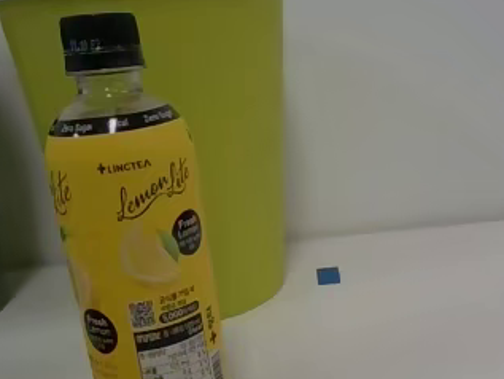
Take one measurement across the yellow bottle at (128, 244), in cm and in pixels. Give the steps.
Real size ≈ 5.9 cm
Opposite edges: (65, 254), (205, 232)
Size in the image = √((205 − 65)² + (254 − 232)²) = 142 px
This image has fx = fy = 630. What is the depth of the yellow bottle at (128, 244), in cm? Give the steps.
Depth = focal length × real size ÷ size in the image = 630 × 5.9 ÷ 142 = 26.2 cm
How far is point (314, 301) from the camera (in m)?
0.483
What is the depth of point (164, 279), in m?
0.265
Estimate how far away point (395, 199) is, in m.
0.630
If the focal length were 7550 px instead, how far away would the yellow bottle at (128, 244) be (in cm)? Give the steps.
Depth = focal length × real size ÷ size in the image = 7550 × 5.9 ÷ 142 = 313.7 cm
